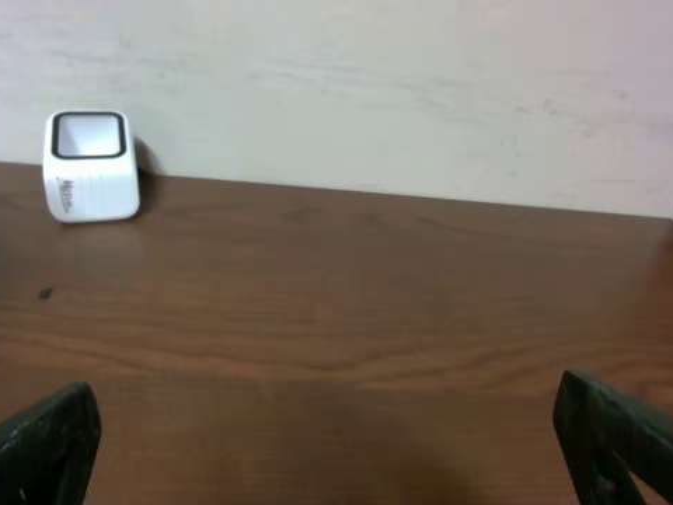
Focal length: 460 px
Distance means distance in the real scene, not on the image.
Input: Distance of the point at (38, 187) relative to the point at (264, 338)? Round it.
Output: Roughly 15 in.
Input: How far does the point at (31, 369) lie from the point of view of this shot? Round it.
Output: Roughly 12 in.
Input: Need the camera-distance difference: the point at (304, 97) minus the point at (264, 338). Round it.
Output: Roughly 8 in.
